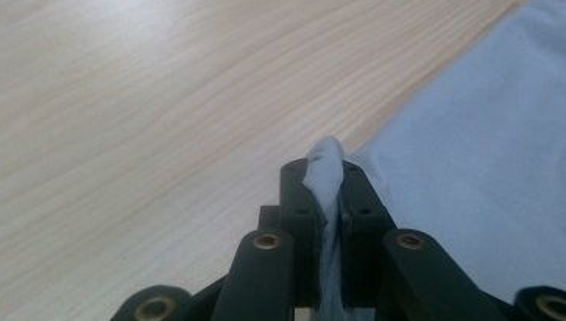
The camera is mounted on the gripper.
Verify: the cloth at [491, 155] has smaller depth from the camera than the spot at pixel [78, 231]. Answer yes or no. no
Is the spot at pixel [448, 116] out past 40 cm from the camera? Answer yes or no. no
